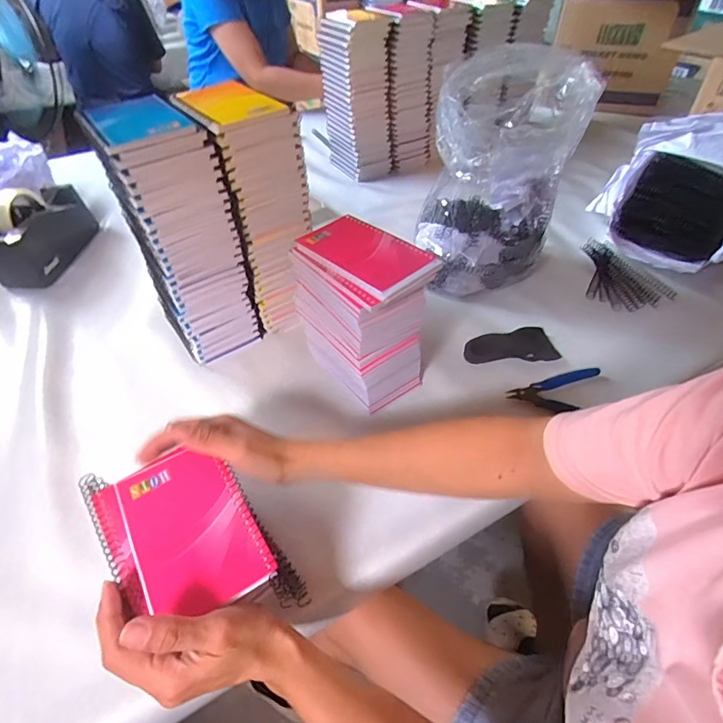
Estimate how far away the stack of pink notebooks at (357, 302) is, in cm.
49.7
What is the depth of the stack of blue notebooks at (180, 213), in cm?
50.9
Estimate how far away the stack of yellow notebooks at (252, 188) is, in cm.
55.1
